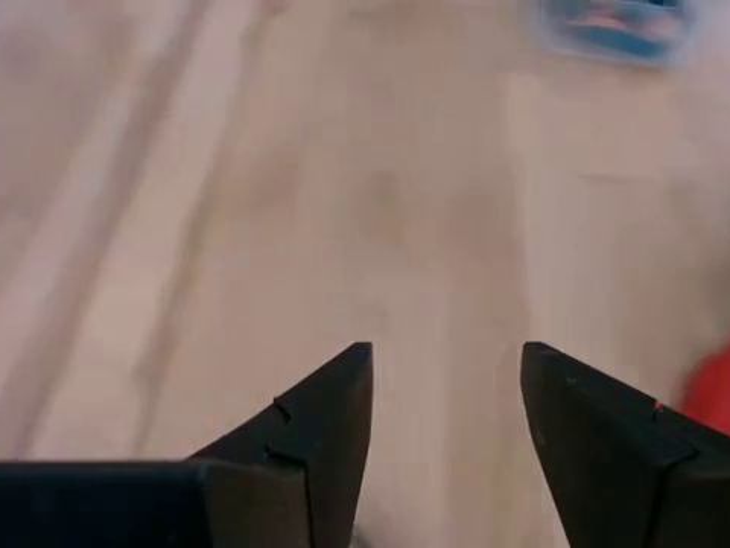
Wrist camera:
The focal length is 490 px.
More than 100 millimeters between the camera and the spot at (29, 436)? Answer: yep
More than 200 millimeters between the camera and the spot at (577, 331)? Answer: yep
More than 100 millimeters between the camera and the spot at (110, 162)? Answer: yep
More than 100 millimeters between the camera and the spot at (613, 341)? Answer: yep
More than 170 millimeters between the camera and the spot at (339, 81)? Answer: yep
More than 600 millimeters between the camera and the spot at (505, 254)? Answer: nope
